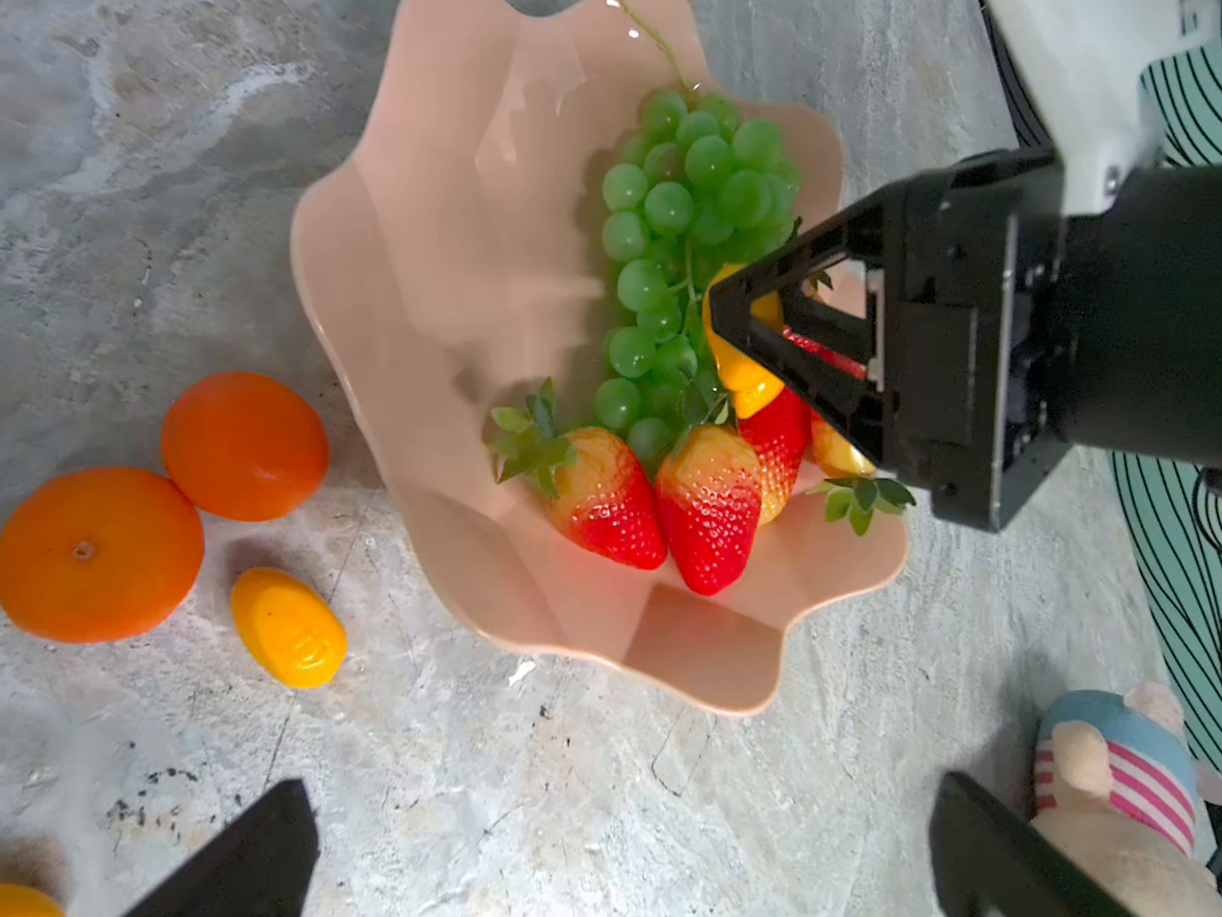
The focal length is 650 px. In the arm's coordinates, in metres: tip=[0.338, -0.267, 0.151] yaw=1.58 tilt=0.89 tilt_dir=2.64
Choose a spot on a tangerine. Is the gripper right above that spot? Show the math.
Tangerine: at (99, 549)
Going straight down, the gripper lands at: (391, 713)
Error right in the picture ≈ -0.081 m
Error up in the picture ≈ 0.043 m
Picture right, in the arm's axes = (cos(yaw), sin(yaw)) = (cos(1.58), sin(1.58)) = (-0.009, 1.000)
Picture up, in the arm's axes = (-sin(yaw), cos(yaw)) = (-1.000, -0.009)
Move = error right × picture right + error up × picture up = -0.081 × (-0.009, 1.000) + 0.043 × (-1.000, -0.009) = (-0.042, -0.081) m
Goal = tip + move = (0.338, -0.267) + (-0.042, -0.081) = (0.296, -0.348) m
Distance to move = √((-0.042)² + (-0.081)²) = 0.091 m
Lined up (within 0.02 m)? 0.091 ≥ 0.02, so no
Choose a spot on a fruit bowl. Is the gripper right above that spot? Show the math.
Fruit bowl: at (450, 265)
Going straight down, the gripper lands at: (391, 713)
Error right in the picture ≈ 0.000 m
Error up in the picture ≈ 0.139 m
Picture right, in the arm's axes = (cos(yaw), sin(yaw)) = (cos(1.58), sin(1.58)) = (-0.009, 1.000)
Picture up, in the arm's axes = (-sin(yaw), cos(yaw)) = (-1.000, -0.009)
Move = error right × picture right + error up × picture up = 0.000 × (-0.009, 1.000) + 0.139 × (-1.000, -0.009) = (-0.139, -0.001) m
Goal = tip + move = (0.338, -0.267) + (-0.139, -0.001) = (0.199, -0.268) m
Distance to move = √((-0.139)² + (-0.001)²) = 0.139 m
Lined up (within 0.02 m)? 0.139 ≥ 0.02, so no
